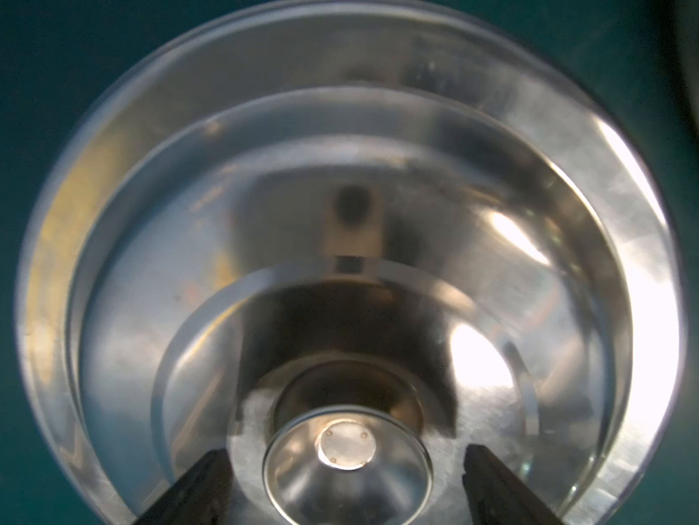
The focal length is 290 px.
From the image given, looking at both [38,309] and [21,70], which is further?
[38,309]

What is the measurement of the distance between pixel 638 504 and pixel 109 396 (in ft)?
0.786

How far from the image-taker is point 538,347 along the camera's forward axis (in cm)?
10.1

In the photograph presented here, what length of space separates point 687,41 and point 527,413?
0.370 ft

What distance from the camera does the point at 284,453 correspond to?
93mm

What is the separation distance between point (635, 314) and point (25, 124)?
0.211 meters

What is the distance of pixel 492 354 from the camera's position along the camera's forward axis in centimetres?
10.0

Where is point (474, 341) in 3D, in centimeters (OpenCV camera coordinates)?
(4.3, 2.5, 9.9)

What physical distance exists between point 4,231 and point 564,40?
194mm

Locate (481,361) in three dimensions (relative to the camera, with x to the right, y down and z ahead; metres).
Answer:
(0.045, 0.032, 0.100)

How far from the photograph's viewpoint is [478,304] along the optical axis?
98mm

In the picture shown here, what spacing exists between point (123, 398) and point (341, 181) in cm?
11.6

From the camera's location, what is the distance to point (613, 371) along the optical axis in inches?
4.07

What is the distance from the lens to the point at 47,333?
0.114 meters

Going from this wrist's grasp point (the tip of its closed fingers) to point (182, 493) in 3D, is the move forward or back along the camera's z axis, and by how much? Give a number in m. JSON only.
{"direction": "back", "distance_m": 0.025}

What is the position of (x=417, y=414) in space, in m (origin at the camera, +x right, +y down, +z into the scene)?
(0.024, 0.049, 0.099)

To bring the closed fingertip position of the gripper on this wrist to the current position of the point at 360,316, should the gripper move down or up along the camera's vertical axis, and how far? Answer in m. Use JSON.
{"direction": "up", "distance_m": 0.036}

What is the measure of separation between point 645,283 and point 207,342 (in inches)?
6.00

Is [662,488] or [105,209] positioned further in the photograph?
[662,488]

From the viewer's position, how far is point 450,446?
0.340 ft

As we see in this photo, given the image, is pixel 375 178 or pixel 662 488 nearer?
pixel 375 178

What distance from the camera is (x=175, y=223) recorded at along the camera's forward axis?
10.0 centimetres

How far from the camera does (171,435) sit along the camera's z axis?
0.369 feet

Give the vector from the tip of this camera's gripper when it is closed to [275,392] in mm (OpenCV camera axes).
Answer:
(-27, -10, 11)

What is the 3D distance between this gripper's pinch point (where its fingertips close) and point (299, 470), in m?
0.020
